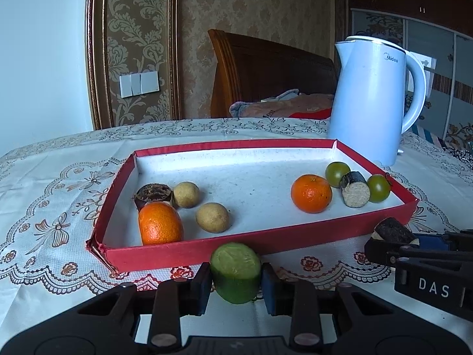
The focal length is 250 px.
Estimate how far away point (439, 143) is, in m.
1.328
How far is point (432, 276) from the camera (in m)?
0.096
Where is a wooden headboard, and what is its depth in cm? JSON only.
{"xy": [255, 70], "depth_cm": 122.7}
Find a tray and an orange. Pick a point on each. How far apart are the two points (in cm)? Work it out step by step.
Tray: pixel (248, 176), depth ≈ 32.1 cm
Orange: pixel (311, 192), depth ≈ 23.7 cm
Offset in the image plane ≈ 6.6 cm
Depth offset = 32.1 − 23.7 = 8.4 cm
Total distance = √(offset in the image plane² + depth offset²) = √(6.6² + 8.4²) = 10.7 cm
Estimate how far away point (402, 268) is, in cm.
11.5
